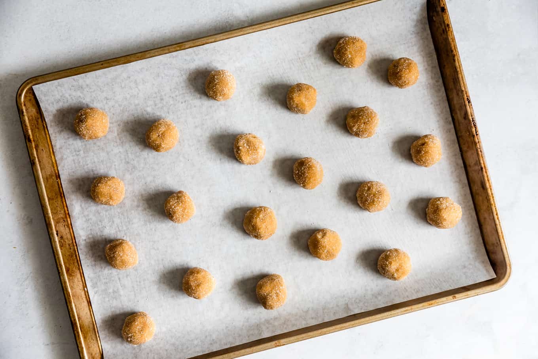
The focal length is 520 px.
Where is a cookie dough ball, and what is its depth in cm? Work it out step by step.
Location: (443, 212)
Endpoints: (426, 208), (461, 217)
Span in the image = sqrt((461 - 426)**2 + (217 - 208)**2) = 36 px
Real span ~ 3.7 cm
Depth = focal length * real span / span in the image = 520 * 3.7 / 36 = 53.4 cm
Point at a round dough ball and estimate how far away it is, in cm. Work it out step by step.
Location: (271, 291)
Endpoints: (270, 309), (273, 274)
Span in the image = sqrt((273 - 270)**2 + (309 - 274)**2) = 35 px
Real span ~ 3.6 cm
Depth = focal length * real span / span in the image = 520 * 3.6 / 35 = 53.5 cm
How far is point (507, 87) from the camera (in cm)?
56.7
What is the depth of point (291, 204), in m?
0.55
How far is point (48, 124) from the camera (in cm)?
54.1
